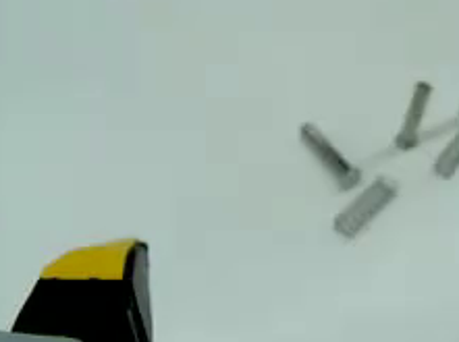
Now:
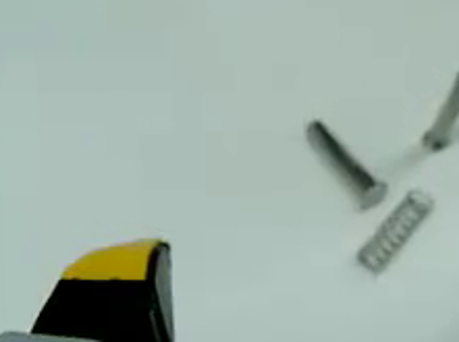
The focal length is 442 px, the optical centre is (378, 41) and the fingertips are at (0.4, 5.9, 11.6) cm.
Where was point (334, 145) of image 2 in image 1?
[322, 141]
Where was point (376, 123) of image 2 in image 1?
[360, 123]
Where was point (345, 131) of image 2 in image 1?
[330, 130]
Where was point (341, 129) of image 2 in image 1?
[327, 128]
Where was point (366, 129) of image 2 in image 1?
[350, 128]
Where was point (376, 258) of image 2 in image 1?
[350, 225]
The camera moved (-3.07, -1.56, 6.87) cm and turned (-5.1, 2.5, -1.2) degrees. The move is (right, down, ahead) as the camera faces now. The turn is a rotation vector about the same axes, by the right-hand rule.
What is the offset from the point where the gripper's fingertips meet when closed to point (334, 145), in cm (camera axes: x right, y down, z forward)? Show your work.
Same point in image 1: (322, 141)
Lens distortion: small
Corrected for the turn = (322, 141) rotated by (5.1, -2.5, 1.2) degrees = (302, 99)
Disparity in y = 99 − 145 = -46 px
Pixels from centre = 99 − 41 = 58 px
Depth = (focal length × move down − pixels from centre × move ahead) ÷ disparity = (442 × (-1.56) − 58 × 6.87) ÷ (-46) = (-689.52 − 398.46) ÷ (-46) = -1087.98 ÷ (-46) = 23.7 cm
Right of the camera = (x − centre x) × depth ÷ focal length = (334 − 378) × 23.7 ÷ 442 = -2.4 cm
Down from the camera = (y − centre y) × depth ÷ focal length = (145 − 41) × 23.7 ÷ 442 = 5.6 cm
Offset = (right, down, depth) − fingertips = (-2.4, 5.6, 23.7) − (0.4, 5.9, 11.6) = (-2.8, -0.3, 12.1) cm
Between the fingers? no
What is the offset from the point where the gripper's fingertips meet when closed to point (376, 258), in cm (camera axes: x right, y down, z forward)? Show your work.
Same point in image 1: (350, 225)
Lens distortion: large, but it mostly cancels out here
Corrected for the turn = (350, 225) rotated by (5.1, -2.5, 1.2) degrees = (328, 180)
Disparity in y = 180 − 258 = -78 px
Pixels from centre = 180 − 41 = 139 px
Depth = (focal length × move down − pixels from centre × move ahead) ÷ disparity = (442 × (-1.56) − 139 × 6.87) ÷ (-78) = (-689.52 − 954.93) ÷ (-78) = -1644.45 ÷ (-78) = 21.1 cm
Right of the camera ≈ -0.1 cm
Down from the camera ≈ 11.4 cm
Offset = (right, down, depth) − fingertips = (-0.1, 11.4, 21.1) − (0.4, 5.9, 11.6) = (-0.5, 5.5, 9.5) cm
Between the fingers? no
